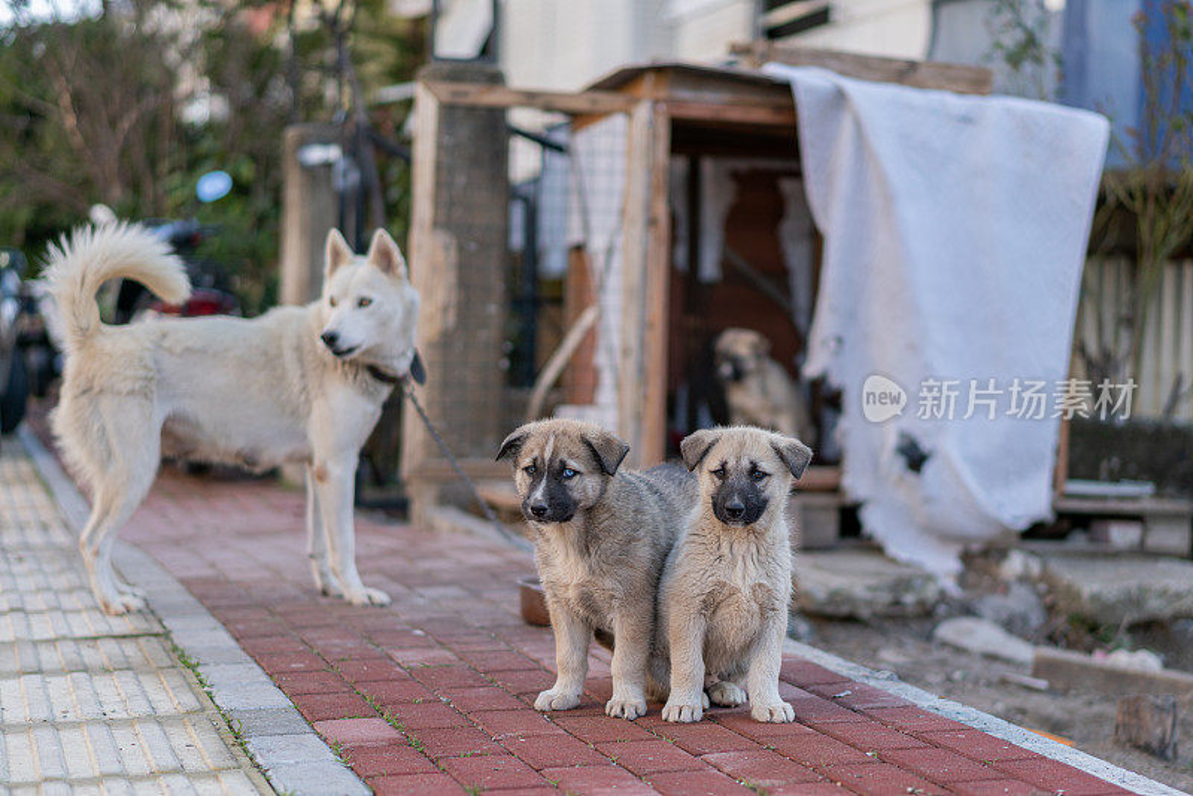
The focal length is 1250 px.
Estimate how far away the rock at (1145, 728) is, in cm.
518.4
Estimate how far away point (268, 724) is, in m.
3.957
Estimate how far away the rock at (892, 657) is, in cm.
677.0
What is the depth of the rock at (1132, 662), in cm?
679.7
